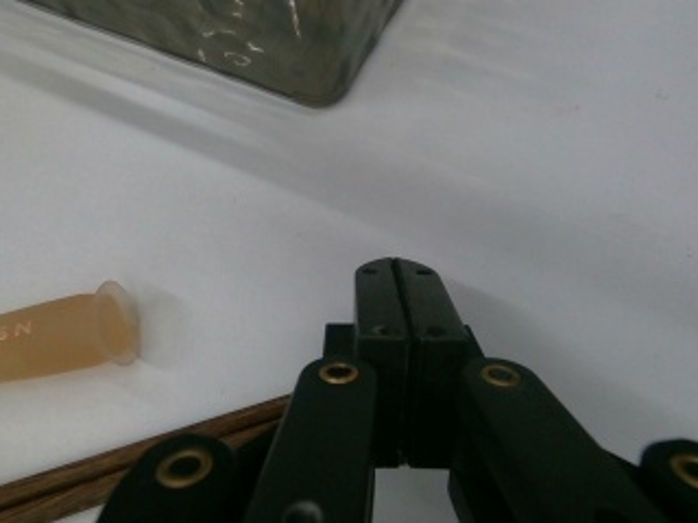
Input: Would you say point x=358, y=140 or the translucent orange spoon at x=7, y=345 is farther from the camera?
Output: point x=358, y=140
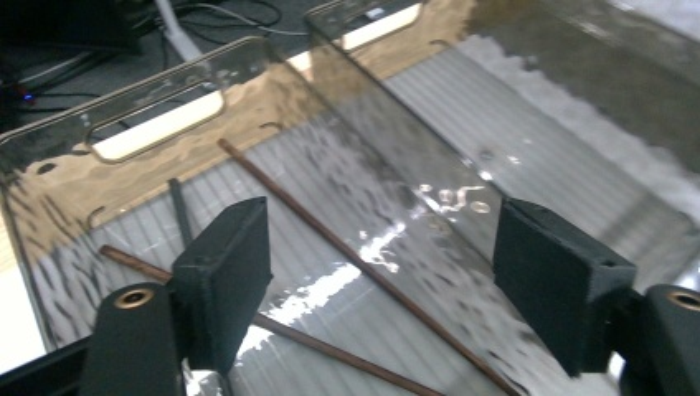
Input: Would you say point x=301, y=282 or point x=601, y=177 is farther from the camera?
Output: point x=601, y=177
